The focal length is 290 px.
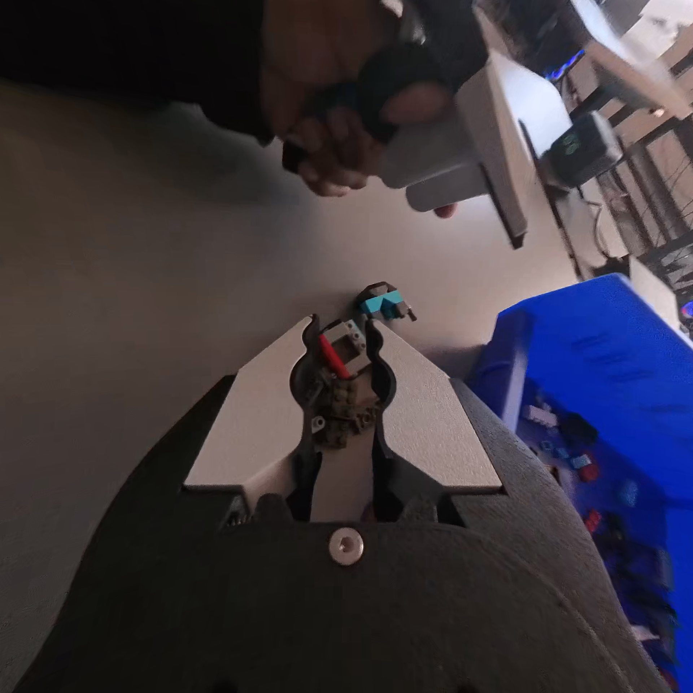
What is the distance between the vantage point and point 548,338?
23.5 centimetres

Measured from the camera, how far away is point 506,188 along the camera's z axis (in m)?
0.12

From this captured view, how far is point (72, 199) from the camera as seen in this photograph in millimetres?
163

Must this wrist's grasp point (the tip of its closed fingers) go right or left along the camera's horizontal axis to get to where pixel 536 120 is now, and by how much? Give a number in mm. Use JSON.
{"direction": "right", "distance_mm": 311}

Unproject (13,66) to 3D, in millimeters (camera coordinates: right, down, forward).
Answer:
(-188, -158, 164)

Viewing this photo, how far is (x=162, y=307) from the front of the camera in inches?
6.52

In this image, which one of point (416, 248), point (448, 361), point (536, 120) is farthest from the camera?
point (536, 120)

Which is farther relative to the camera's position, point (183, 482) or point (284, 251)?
point (284, 251)

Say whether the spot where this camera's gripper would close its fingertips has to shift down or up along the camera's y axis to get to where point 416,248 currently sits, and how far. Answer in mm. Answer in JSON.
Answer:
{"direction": "up", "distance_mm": 75}

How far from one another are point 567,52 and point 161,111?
4.237ft

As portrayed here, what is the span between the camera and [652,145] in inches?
98.04

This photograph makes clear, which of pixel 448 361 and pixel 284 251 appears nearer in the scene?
pixel 284 251

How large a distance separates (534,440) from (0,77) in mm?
442

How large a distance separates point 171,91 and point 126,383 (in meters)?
0.18

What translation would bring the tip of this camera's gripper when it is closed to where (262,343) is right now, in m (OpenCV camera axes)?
(-0.051, 0.013, 0.030)

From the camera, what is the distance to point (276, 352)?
106 mm

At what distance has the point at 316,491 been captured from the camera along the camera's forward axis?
169 mm

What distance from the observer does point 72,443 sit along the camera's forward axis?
13.3 cm

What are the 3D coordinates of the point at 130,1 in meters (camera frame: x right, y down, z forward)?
(-0.108, -0.172, 0.145)

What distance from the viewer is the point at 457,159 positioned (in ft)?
0.43

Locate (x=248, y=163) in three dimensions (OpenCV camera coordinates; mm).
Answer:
(-74, -139, 220)

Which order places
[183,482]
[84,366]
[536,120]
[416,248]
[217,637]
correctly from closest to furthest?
[217,637] → [183,482] → [84,366] → [416,248] → [536,120]

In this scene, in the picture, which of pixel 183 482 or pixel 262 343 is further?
pixel 262 343

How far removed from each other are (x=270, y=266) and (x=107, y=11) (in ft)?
0.48

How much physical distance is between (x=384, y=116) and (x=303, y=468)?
6.17 inches

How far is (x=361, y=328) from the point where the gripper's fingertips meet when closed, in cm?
6.4

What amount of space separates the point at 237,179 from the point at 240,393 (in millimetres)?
190
